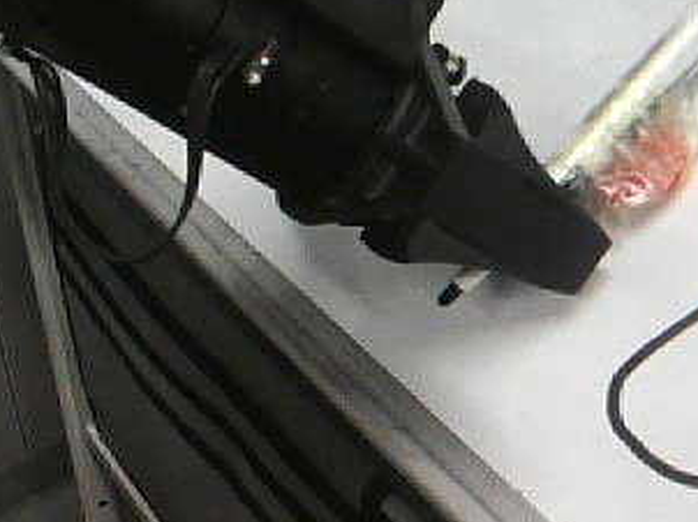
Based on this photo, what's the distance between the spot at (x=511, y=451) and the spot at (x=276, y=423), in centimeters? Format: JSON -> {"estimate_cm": 23.0}
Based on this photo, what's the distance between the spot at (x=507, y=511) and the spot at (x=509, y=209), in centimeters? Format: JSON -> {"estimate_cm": 9.2}
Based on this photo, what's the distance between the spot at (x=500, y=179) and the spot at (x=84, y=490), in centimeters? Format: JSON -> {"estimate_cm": 81.9}
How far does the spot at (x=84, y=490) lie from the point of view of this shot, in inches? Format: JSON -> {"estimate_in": 41.0}
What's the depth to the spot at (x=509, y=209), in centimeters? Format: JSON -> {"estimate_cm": 32.1}
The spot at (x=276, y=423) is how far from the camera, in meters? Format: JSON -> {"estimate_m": 0.565}
